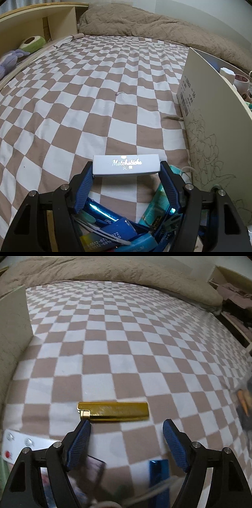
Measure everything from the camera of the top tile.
**In three-dimensional space, how far apart are the teal packet seen at (156, 205) and the white matchbox seen at (107, 162)?
(A) 7 centimetres
(B) 14 centimetres
(C) 29 centimetres**
A

**In the real world, how wide is the white matchbox seen at (107, 162)? A rough figure will do.**
2 centimetres.

**Need depth of the teal packet seen at (156, 205) from the camera.
(A) 11 centimetres
(B) 17 centimetres**
A

